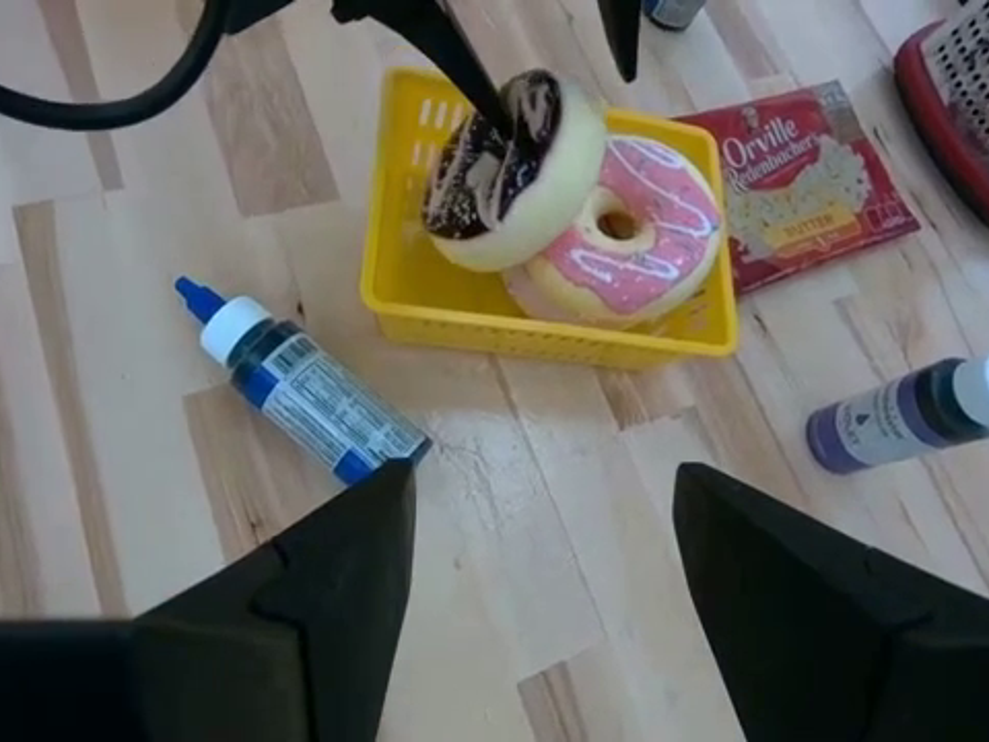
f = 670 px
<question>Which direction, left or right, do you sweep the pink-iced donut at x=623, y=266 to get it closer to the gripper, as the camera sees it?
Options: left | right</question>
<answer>left</answer>
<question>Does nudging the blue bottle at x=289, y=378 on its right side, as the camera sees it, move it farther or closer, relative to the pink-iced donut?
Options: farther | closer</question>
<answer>farther</answer>
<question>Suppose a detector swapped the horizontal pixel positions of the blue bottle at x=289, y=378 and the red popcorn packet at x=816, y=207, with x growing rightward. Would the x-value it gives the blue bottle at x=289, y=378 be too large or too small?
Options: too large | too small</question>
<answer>too large</answer>
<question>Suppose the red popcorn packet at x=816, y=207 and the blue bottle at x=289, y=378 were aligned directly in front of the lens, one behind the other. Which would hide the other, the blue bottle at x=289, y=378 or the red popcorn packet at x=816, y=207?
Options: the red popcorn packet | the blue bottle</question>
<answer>the blue bottle</answer>
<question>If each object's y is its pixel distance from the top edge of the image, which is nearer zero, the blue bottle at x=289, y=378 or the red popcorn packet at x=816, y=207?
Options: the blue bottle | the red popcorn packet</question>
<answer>the red popcorn packet</answer>
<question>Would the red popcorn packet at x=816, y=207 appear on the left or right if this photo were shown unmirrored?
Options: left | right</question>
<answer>right</answer>
